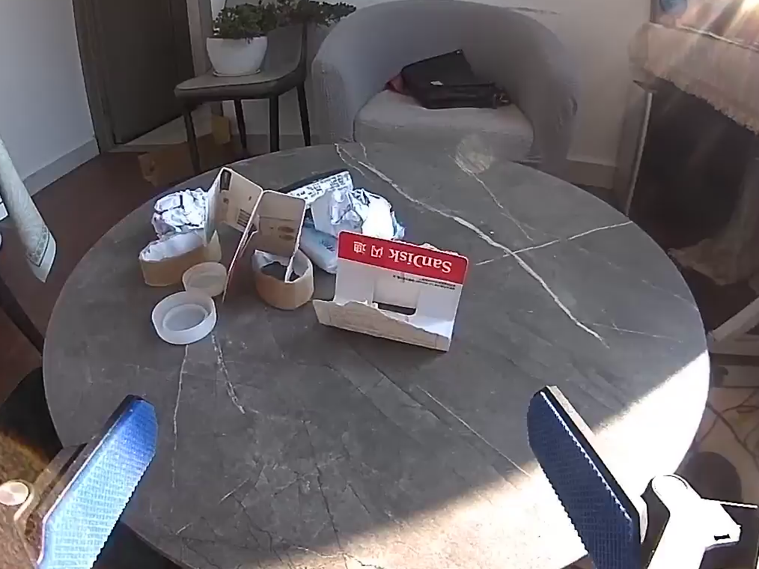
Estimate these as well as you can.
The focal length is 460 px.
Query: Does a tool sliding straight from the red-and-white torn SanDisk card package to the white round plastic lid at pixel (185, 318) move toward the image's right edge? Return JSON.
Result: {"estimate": "no"}
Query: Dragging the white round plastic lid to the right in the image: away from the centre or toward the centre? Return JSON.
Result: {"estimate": "toward the centre"}
